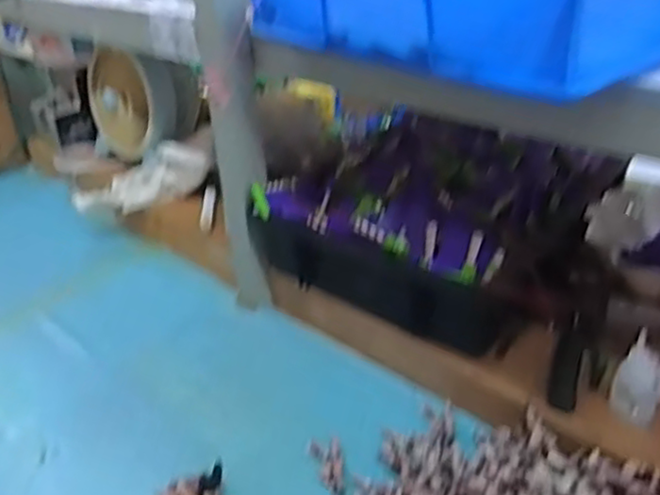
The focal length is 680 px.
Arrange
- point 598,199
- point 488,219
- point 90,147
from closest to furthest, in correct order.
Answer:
point 488,219 < point 598,199 < point 90,147

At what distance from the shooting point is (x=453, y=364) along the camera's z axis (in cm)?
69.3

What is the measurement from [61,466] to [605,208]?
665 millimetres

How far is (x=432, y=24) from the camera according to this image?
0.474 metres

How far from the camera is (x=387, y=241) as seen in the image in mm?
702

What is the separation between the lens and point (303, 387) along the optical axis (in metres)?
0.752

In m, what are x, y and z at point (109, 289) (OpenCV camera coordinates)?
(-0.309, 0.057, 0.941)

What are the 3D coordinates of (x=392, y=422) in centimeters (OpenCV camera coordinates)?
(5.8, 16.7, 69.3)

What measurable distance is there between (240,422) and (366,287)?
190mm

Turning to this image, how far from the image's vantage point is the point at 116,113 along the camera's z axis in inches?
42.57

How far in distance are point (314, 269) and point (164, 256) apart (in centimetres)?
31.0

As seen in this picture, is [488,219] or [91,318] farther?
[91,318]

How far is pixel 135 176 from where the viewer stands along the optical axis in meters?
1.057

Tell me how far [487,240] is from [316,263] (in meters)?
0.189

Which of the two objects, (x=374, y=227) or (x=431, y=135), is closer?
(x=374, y=227)

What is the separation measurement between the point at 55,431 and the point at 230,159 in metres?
0.343

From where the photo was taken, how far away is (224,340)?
829 mm

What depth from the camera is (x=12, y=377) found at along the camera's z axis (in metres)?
0.800

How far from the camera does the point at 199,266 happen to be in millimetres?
949

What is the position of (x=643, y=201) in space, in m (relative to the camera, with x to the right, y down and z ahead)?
(0.371, -0.059, 0.839)

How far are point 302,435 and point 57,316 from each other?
0.405 metres

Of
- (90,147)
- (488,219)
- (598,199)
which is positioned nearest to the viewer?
(488,219)

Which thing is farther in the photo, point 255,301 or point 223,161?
point 255,301
